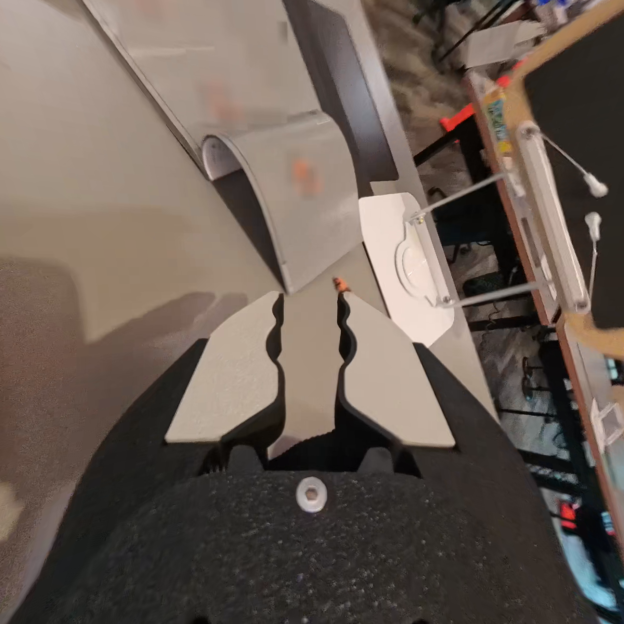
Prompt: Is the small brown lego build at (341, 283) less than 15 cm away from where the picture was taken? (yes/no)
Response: no

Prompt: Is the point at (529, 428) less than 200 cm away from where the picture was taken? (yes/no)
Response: no

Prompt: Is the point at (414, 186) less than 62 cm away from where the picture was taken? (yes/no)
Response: yes

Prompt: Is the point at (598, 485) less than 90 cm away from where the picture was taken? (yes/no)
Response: no

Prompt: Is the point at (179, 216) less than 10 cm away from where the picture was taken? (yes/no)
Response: no

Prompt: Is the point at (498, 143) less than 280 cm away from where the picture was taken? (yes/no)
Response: yes

